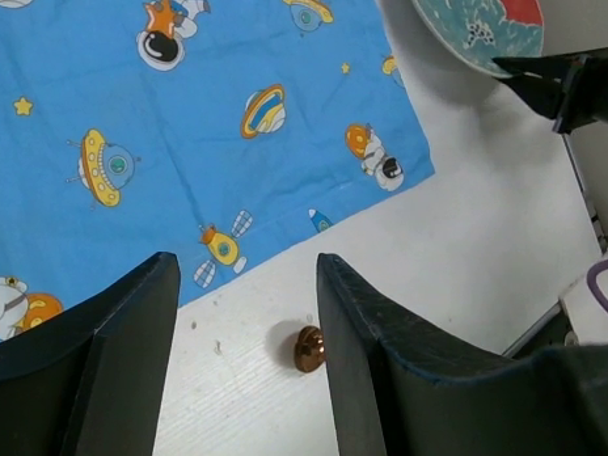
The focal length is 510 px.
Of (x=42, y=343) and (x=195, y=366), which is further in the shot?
(x=195, y=366)

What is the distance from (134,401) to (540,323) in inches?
24.61

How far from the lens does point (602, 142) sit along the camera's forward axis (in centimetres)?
72.6

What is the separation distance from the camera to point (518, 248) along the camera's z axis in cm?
62.8

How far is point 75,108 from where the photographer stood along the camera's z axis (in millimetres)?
350

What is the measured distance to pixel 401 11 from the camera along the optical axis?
548 millimetres

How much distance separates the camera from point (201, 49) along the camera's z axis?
408mm

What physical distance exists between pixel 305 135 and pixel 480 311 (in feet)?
0.934

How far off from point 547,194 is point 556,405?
0.700 metres

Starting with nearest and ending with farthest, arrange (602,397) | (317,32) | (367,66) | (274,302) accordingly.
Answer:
(602,397)
(274,302)
(317,32)
(367,66)

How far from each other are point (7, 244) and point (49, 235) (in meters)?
0.027

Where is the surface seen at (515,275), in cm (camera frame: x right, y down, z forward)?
(24.6, 5.5, 62.0)

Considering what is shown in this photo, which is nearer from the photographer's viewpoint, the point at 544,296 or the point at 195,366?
the point at 195,366

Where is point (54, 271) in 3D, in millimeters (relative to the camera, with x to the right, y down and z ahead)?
(-170, 30, 338)

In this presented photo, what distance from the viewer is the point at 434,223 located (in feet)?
1.807

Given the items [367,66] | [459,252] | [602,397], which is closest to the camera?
[602,397]

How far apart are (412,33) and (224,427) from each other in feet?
1.428

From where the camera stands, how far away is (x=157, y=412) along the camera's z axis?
0.125 m

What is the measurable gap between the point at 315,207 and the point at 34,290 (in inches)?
9.42

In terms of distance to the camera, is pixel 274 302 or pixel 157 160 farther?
pixel 274 302

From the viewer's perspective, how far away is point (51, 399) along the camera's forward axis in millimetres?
62

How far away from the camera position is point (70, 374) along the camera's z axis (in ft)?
0.223

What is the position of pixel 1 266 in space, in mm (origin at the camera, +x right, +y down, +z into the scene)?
(-197, 25, 320)
